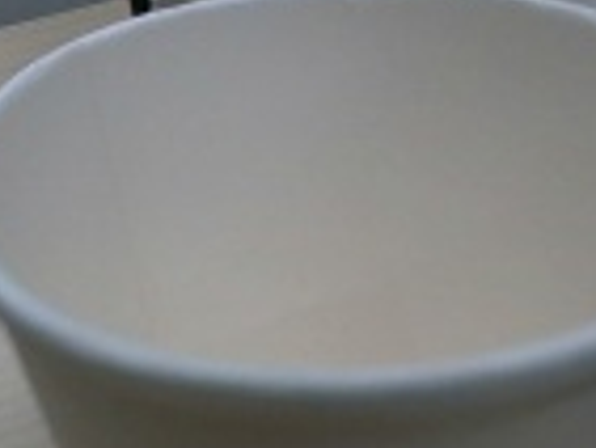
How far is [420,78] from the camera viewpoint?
13.8cm

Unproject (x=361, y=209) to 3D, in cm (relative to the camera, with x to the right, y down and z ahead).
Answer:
(0.9, -0.2, 14.6)

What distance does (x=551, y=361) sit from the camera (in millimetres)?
72

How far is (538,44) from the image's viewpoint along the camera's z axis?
128mm

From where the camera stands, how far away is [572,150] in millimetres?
127

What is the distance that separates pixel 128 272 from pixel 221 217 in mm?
18

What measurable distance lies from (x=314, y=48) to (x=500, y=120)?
1.13 inches

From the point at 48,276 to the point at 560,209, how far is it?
0.069m

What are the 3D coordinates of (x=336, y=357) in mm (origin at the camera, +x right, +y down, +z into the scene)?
(6, 22, 152)

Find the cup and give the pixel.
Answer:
(352, 378)

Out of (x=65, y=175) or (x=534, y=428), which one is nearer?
(x=534, y=428)

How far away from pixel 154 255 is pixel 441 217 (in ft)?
0.144

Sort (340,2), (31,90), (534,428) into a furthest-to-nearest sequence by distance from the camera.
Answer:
1. (340,2)
2. (31,90)
3. (534,428)

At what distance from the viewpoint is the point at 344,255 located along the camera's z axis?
0.148 meters

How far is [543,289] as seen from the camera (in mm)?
135

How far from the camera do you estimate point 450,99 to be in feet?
0.452

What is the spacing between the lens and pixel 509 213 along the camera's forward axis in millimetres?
137

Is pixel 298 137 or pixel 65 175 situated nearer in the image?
pixel 65 175
